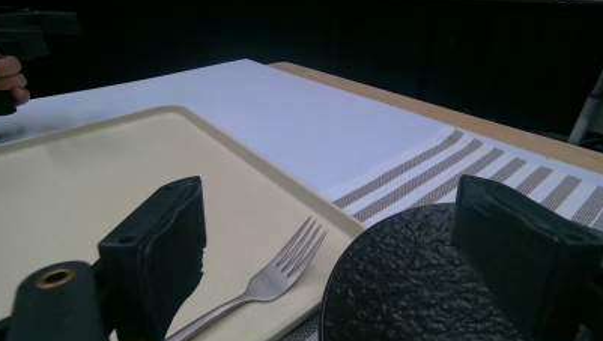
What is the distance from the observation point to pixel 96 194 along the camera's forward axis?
291 millimetres

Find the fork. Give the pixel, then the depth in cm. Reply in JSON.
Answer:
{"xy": [281, 277], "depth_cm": 21.1}

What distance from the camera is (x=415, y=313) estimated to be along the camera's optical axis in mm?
176

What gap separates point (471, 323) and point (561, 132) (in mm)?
1773

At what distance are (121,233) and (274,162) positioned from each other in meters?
0.275

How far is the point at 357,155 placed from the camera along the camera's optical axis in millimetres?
350

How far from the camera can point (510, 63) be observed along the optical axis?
152.9cm

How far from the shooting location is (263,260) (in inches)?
8.86

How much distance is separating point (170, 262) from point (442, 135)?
0.374 meters

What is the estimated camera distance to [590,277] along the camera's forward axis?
0.062m

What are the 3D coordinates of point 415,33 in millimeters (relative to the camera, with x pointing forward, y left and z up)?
(1565, -545, 653)

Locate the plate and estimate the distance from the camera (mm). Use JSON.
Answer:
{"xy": [423, 293], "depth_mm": 187}

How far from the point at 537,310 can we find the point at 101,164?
0.375m

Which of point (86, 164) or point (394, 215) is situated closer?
point (394, 215)

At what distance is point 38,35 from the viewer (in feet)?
1.027

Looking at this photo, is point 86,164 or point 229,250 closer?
point 229,250

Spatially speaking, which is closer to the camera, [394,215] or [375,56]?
[394,215]

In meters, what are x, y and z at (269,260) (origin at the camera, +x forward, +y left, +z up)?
(0.225, 0.022, -0.062)

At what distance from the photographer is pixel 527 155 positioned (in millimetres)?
347
